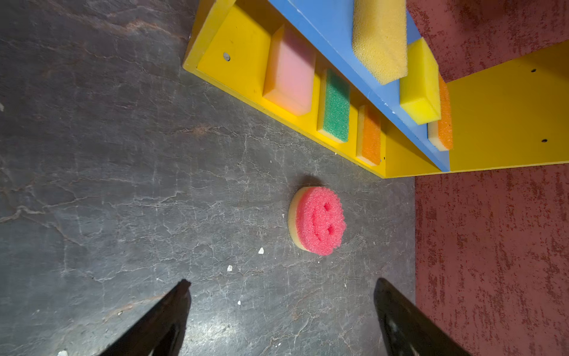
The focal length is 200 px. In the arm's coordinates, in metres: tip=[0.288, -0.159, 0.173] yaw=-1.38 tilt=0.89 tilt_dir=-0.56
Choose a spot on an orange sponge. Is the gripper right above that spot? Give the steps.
Orange sponge: pixel (439, 129)
Spot straight below the gripper: (183, 244)
Gap right in the picture ≈ 0.342 m
Gap up in the picture ≈ 0.154 m
Picture right, in the arm's axes = (cos(yaw), sin(yaw)) = (cos(-1.38), sin(-1.38)) = (0.190, -0.982)
Picture up, in the arm's axes = (-sin(yaw), cos(yaw)) = (0.982, 0.190)
Move = gap right × picture right + gap up × picture up = 0.342 × (0.190, -0.982) + 0.154 × (0.982, 0.190) = (0.216, -0.307) m
New position = tip + move = (0.288, -0.159) + (0.216, -0.307) = (0.504, -0.466) m
Length of the move = √(0.216² + (-0.307)²) = 0.375 m
Lined up (within 0.02 m)? 0.375 ≥ 0.02, so no
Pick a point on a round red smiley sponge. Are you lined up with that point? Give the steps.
Round red smiley sponge: pixel (317, 224)
Spot straight below the gripper: (183, 244)
Gap right in the picture ≈ 0.182 m
Gap up in the picture ≈ 0.012 m
Picture right, in the arm's axes = (cos(yaw), sin(yaw)) = (cos(-1.38), sin(-1.38)) = (0.190, -0.982)
Picture up, in the arm's axes = (-sin(yaw), cos(yaw)) = (0.982, 0.190)
Move = gap right × picture right + gap up × picture up = 0.182 × (0.190, -0.982) + 0.012 × (0.982, 0.190) = (0.046, -0.176) m
New position = tip + move = (0.288, -0.159) + (0.046, -0.176) = (0.334, -0.335) m
Length of the move = √(0.046² + (-0.176)²) = 0.182 m
Lined up (within 0.02 m)? 0.182 ≥ 0.02, so no
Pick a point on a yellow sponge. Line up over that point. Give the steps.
Yellow sponge: pixel (380, 16)
Spot straight below the gripper: (183, 244)
Gap right in the picture ≈ 0.116 m
Gap up in the picture ≈ 0.203 m
Picture right, in the arm's axes = (cos(yaw), sin(yaw)) = (cos(-1.38), sin(-1.38)) = (0.190, -0.982)
Picture up, in the arm's axes = (-sin(yaw), cos(yaw)) = (0.982, 0.190)
Move = gap right × picture right + gap up × picture up = 0.116 × (0.190, -0.982) + 0.203 × (0.982, 0.190) = (0.221, -0.075) m
New position = tip + move = (0.288, -0.159) + (0.221, -0.075) = (0.509, -0.234) m
Length of the move = √(0.221² + (-0.075)²) = 0.233 m
Lined up to begin with (within 0.02 m)? 0.233 ≥ 0.02, so no
